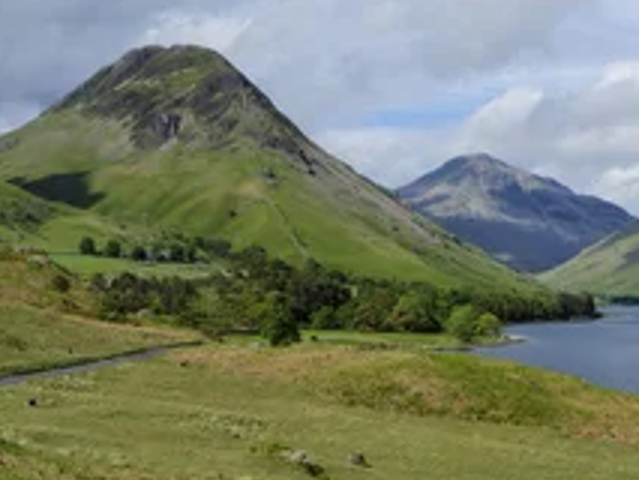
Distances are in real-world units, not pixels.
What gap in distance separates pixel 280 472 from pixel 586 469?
817 inches

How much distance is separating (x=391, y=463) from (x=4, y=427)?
66.7ft

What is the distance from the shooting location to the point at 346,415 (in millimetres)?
78564

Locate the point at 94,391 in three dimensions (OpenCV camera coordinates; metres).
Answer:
(-15.70, 10.83, 82.30)

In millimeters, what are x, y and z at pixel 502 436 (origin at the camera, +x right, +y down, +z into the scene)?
(12693, 13647, 75338)

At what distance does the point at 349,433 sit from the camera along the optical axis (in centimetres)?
7046

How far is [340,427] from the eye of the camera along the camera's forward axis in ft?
238

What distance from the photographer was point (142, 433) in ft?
207

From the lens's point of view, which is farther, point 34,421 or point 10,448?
point 34,421

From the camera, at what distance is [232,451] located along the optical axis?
5920 cm

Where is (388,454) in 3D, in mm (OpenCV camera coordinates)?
(4083, 12423, 63927)

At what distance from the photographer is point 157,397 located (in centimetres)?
8204

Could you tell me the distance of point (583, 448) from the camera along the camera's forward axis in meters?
74.1

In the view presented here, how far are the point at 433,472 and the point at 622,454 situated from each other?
20011mm

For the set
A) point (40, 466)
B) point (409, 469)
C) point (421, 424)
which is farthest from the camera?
point (421, 424)

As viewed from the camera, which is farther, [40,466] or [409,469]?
[409,469]

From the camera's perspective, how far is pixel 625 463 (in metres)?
69.5

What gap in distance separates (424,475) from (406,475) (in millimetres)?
1070

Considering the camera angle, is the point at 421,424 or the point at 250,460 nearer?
the point at 250,460

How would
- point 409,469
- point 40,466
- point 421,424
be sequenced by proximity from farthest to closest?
point 421,424 > point 409,469 > point 40,466

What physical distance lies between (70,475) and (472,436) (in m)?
33.5

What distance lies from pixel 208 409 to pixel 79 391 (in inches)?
439

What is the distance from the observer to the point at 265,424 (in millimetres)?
71178
